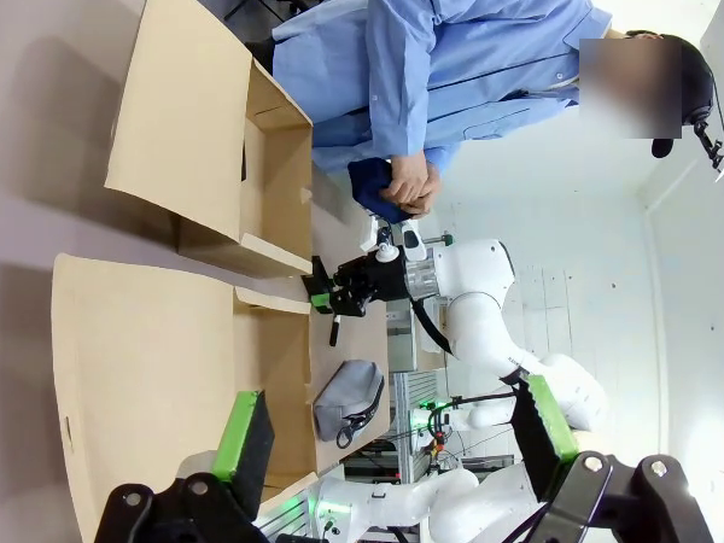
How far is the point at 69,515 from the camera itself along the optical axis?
0.27 metres

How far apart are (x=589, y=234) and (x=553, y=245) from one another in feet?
1.21

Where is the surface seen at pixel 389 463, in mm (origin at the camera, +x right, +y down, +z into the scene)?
(153, 1110, 2359)

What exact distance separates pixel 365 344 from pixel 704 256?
2.98 meters

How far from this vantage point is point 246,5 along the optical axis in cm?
203.8

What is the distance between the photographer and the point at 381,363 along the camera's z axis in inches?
45.78

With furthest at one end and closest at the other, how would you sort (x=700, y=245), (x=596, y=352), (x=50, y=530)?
(x=596, y=352) → (x=700, y=245) → (x=50, y=530)

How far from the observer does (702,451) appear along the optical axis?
2.38 metres

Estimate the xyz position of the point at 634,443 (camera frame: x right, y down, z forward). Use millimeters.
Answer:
(2433, 1531, 3174)

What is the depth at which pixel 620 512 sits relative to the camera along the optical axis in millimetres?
84

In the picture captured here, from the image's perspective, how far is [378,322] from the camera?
3.836ft

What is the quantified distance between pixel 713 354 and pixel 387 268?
3.08 metres

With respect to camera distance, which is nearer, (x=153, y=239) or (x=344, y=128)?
(x=153, y=239)

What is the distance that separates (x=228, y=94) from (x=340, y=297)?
41.6 centimetres

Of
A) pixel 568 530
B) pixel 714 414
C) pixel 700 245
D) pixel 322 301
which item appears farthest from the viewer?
pixel 700 245

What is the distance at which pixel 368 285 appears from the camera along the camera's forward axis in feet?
2.44

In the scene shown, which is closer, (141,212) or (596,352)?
(141,212)

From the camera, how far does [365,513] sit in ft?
3.15

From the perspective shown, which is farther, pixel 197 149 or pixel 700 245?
pixel 700 245

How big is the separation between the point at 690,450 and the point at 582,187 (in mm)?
2505

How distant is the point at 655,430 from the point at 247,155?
407.0cm

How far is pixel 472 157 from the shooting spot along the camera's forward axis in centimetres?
344.4

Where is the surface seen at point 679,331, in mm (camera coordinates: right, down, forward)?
(2636, 482, 2936)
